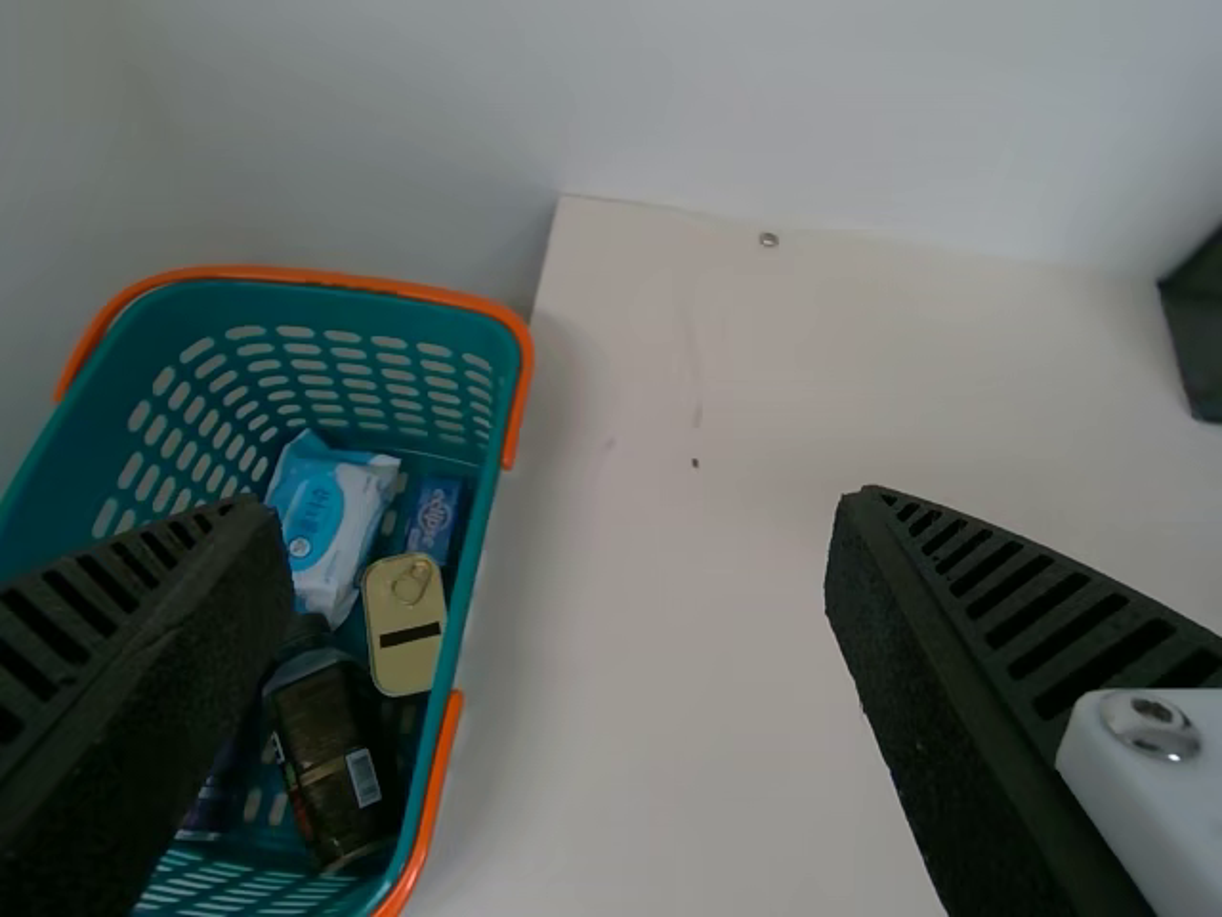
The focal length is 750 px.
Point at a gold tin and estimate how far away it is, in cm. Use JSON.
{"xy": [405, 625], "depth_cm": 52.6}
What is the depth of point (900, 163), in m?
0.530
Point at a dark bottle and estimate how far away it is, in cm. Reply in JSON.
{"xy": [337, 755], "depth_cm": 46.6}
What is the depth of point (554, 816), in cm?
39.4
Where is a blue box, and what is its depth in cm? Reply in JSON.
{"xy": [434, 516], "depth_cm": 59.2}
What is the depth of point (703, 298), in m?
0.558
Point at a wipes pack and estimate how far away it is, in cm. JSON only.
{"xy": [329, 520], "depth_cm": 56.4}
